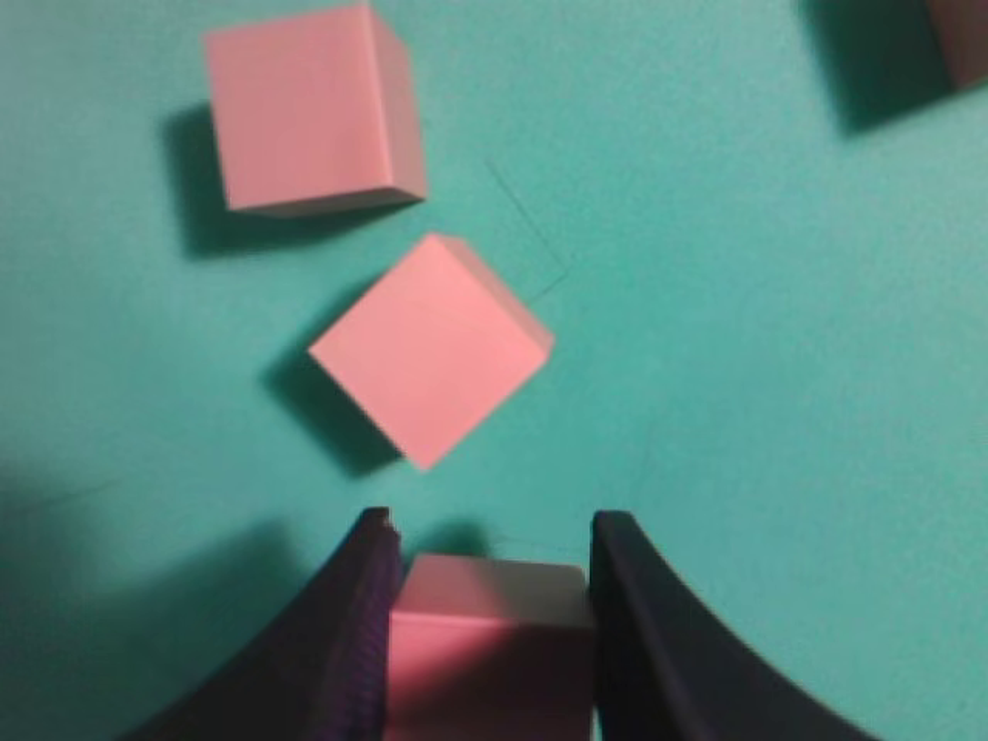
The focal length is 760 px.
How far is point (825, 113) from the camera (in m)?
0.15
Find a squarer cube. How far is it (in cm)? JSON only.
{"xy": [315, 108], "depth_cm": 12.7}
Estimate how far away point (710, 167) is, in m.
0.15
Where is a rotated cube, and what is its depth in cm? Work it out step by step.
Location: (431, 349)
Opposite edges: (375, 284), (491, 410)
Span in pixels = √((491 − 375)² + (410 − 284)²) = 171 px
Physical span ≈ 2.9 cm
Depth = focal length × physical span ÷ span in pixels = 760 × 2.9 ÷ 171 = 12.9 cm
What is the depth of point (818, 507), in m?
0.15
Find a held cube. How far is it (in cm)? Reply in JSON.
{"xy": [490, 644], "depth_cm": 9.7}
